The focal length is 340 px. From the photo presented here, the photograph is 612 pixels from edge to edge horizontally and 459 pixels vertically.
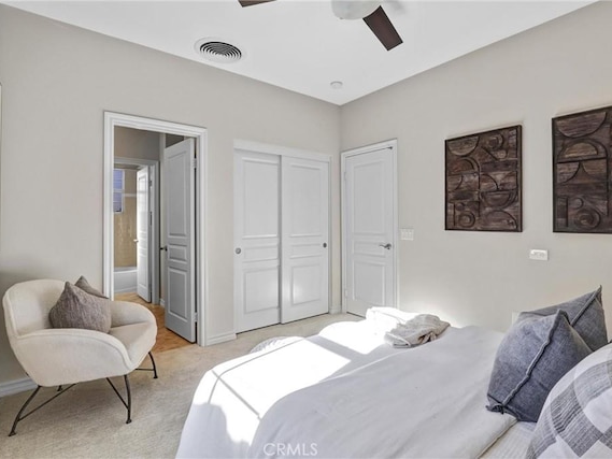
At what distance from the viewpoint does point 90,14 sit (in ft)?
8.54

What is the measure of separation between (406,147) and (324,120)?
120 cm

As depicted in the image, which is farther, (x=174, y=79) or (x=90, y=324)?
(x=174, y=79)

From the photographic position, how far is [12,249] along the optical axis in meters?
2.51

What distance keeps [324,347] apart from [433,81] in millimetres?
2981

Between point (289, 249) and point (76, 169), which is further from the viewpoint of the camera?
point (289, 249)

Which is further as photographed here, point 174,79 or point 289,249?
point 289,249

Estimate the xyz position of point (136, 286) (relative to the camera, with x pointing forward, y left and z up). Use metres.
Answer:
(5.89, 2.86, -0.96)

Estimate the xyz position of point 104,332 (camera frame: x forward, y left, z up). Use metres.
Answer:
(2.29, 1.31, -0.67)

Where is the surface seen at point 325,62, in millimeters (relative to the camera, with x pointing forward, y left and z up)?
(3282, -190, 1604)

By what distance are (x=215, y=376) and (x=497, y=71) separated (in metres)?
3.23

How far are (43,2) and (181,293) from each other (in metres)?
2.62

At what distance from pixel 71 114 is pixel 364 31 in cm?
240

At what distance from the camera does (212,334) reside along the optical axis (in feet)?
11.3

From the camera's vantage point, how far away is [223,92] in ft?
11.6

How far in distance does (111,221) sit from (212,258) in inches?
37.4

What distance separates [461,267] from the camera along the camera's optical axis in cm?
320

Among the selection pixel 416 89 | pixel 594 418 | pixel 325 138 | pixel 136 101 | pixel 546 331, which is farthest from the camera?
pixel 325 138

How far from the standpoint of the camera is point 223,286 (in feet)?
11.6

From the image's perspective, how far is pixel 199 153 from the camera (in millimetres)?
3403

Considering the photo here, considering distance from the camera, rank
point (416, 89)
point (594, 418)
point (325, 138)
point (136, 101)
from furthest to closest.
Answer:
point (325, 138) → point (416, 89) → point (136, 101) → point (594, 418)

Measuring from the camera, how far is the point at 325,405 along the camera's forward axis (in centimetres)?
110

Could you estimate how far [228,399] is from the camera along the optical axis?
1.26 metres
